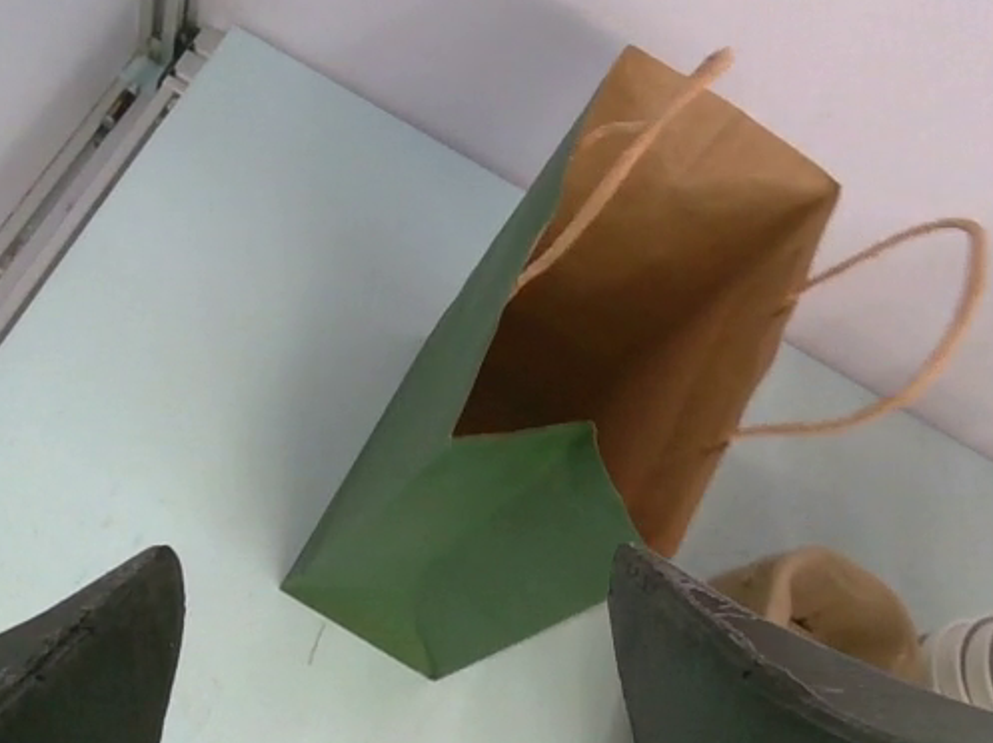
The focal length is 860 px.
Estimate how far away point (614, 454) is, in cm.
41.9
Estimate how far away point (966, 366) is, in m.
0.660
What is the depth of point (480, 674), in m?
0.530
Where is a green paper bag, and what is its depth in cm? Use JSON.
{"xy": [544, 450], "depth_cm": 29.4}
